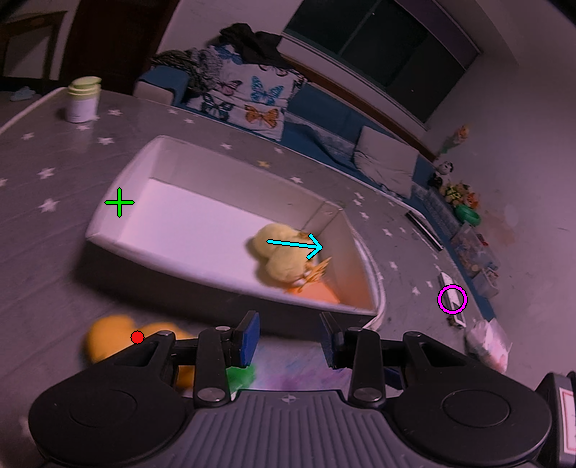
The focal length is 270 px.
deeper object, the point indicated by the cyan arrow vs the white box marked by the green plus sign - the point indicated by the cyan arrow
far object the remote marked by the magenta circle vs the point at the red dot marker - the remote marked by the magenta circle
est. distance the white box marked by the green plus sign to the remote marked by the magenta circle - 64.9 cm
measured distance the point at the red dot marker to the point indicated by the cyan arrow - 30.2 cm
